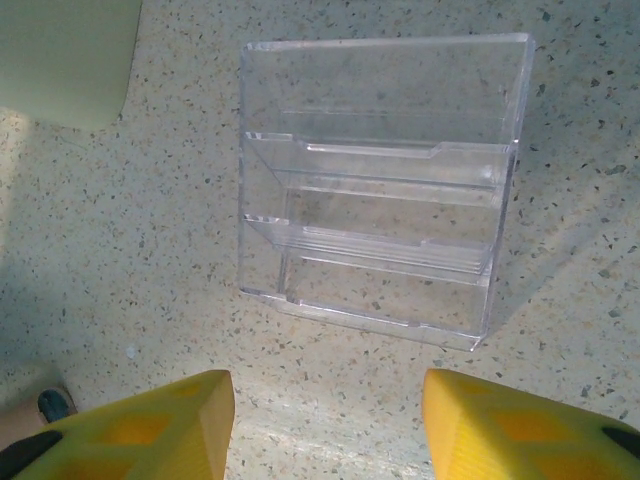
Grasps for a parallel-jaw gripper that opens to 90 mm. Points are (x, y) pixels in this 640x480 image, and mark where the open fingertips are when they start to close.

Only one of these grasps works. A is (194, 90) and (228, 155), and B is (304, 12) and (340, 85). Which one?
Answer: B

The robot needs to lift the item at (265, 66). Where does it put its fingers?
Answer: [[221, 96], [365, 37]]

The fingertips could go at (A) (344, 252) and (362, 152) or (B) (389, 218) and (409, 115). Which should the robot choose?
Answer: B

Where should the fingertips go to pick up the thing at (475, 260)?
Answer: [[422, 219], [425, 102]]

